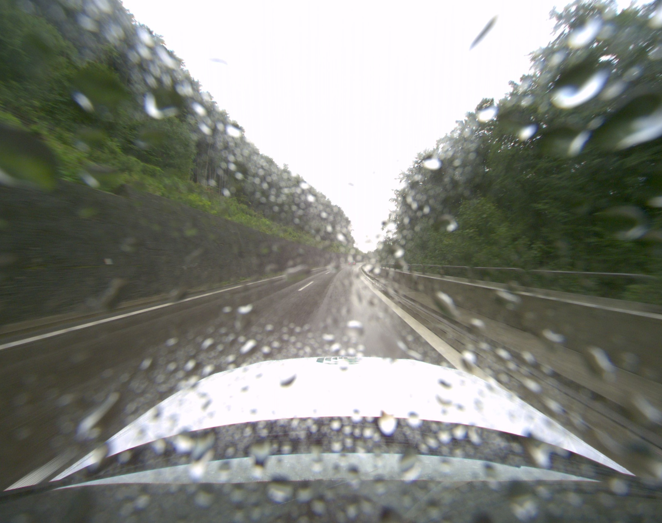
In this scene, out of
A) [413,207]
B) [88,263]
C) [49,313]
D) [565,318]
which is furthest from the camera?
[413,207]

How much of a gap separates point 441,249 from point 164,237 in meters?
17.2

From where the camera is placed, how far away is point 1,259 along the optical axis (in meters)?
6.41

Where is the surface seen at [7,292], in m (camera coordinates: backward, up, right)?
(-6.28, -0.73, -7.68)

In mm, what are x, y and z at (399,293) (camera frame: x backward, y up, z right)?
(-11469, -1381, 3050)

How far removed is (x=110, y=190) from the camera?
463 inches

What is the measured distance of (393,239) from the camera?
41.8 meters

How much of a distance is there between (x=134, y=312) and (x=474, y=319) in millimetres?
9496

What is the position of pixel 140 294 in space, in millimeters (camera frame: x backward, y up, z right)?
(-10164, -1256, -7356)

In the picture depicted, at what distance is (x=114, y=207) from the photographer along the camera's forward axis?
34.4 ft

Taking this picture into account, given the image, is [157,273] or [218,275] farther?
[218,275]

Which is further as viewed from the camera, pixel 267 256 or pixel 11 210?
pixel 267 256

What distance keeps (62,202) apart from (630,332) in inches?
537

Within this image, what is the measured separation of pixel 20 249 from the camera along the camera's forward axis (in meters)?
6.88

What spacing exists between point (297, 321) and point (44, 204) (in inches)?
334

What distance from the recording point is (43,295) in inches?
274

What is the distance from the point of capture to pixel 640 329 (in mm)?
2846

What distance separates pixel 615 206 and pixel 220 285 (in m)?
22.0

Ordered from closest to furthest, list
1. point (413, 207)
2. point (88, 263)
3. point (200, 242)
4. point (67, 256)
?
point (67, 256)
point (88, 263)
point (200, 242)
point (413, 207)

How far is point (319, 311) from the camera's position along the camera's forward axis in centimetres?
765

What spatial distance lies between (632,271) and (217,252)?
66.4ft

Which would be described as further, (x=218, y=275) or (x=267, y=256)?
(x=267, y=256)

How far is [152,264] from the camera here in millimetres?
11465
